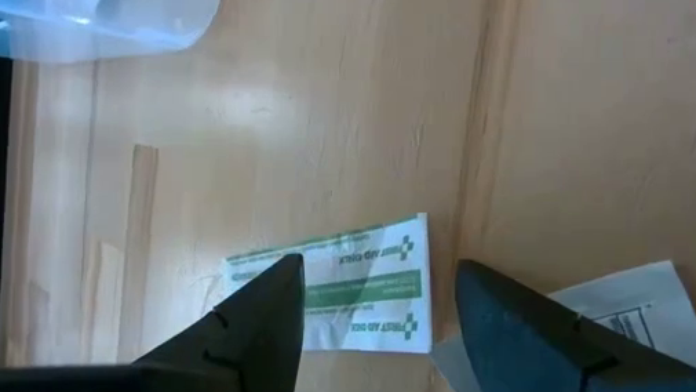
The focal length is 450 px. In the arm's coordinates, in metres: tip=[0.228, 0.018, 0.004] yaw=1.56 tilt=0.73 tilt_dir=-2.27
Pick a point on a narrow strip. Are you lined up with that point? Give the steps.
Narrow strip: pixel (339, 290)
Spot straight below the gripper: (414, 274)
Gap right in the picture ≈ -0.026 m
Gap up in the picture ≈ -0.006 m
Picture right, in the arm's axes = (cos(yaw), sin(yaw)) = (cos(1.56), sin(1.56)) = (0.011, 1.000)
Picture up, in the arm's axes = (-sin(yaw), cos(yaw)) = (-1.000, 0.011)
Move = gap right × picture right + gap up × picture up = -0.026 × (0.011, 1.000) + (-0.006) × (-1.000, 0.011) = (0.006, -0.026) m
New position = tip + move = (0.228, 0.018) + (0.006, -0.026) = (0.234, -0.008) m
Distance to move = √(0.006² + (-0.026)²) = 0.027 m
Lined up (within 0.02 m)? 0.027 ≥ 0.02, so no
